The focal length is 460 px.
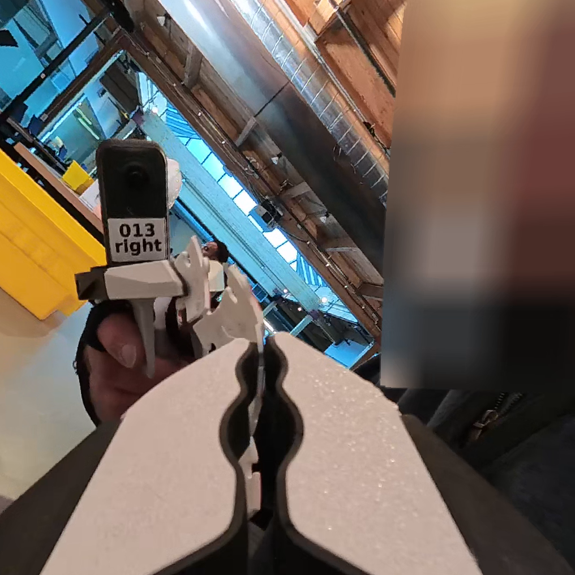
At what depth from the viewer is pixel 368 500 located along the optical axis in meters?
0.070

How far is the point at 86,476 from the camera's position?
0.073 meters

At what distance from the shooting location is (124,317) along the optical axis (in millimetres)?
254

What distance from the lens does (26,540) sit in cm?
6.1

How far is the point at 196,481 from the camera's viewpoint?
73 mm

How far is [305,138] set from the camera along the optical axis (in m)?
4.522

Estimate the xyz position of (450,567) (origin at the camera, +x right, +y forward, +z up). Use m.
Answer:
(0.023, 0.060, -0.041)

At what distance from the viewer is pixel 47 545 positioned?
0.197 feet

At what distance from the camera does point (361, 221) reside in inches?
185.63

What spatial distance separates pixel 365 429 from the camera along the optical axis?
8.7 cm
